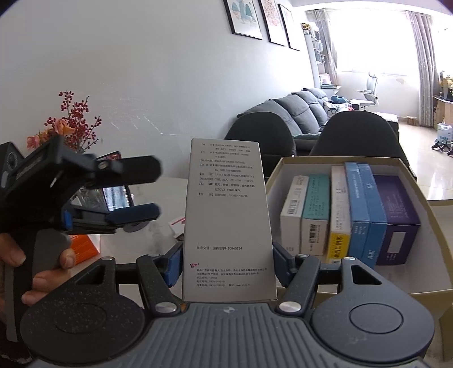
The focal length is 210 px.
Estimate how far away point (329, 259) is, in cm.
25.0
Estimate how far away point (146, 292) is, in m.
0.06
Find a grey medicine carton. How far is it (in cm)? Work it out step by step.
Location: (226, 221)
Opposite edges: (185, 220), (269, 220)
Size in pixels = 269 - 185 = 84 px
True size ≈ 5.0 cm
Distance = focal length · true size / size in pixels = 210 · 5.0 / 84 = 12.5 cm
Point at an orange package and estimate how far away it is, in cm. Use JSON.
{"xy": [85, 249], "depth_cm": 41.3}
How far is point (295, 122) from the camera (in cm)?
171.4
